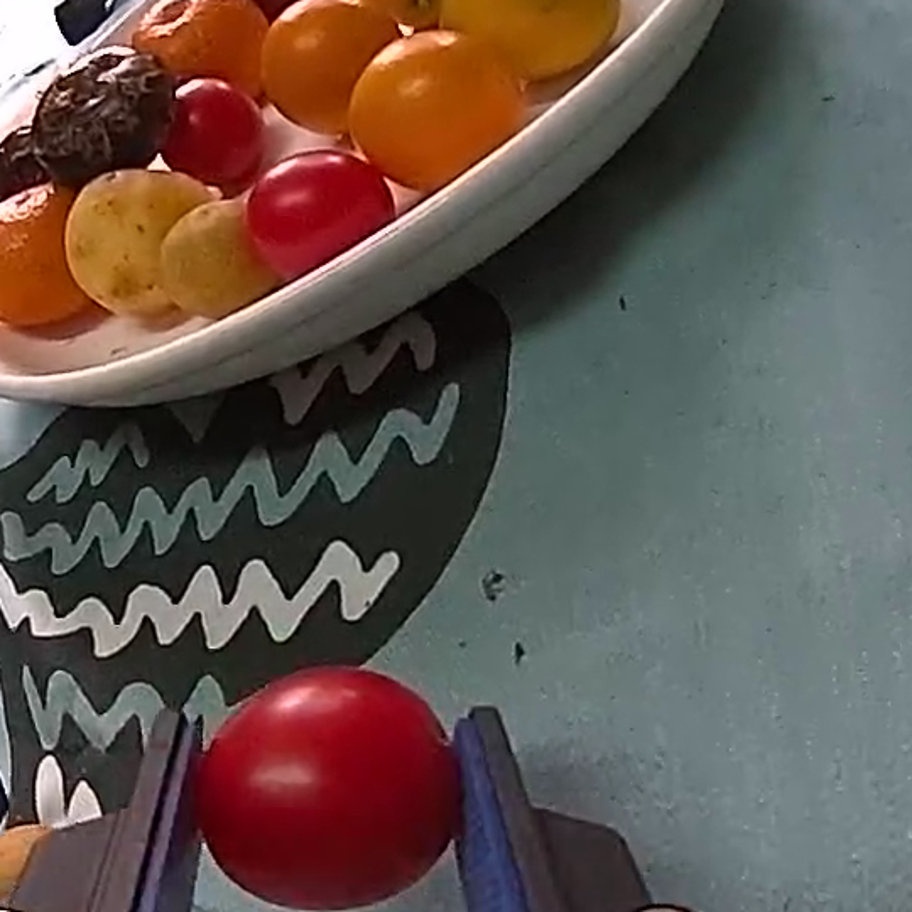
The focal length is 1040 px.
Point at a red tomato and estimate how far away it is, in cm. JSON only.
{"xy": [328, 787], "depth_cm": 10.8}
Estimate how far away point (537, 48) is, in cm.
20.9
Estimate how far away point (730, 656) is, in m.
0.134
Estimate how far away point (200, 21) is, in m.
0.291
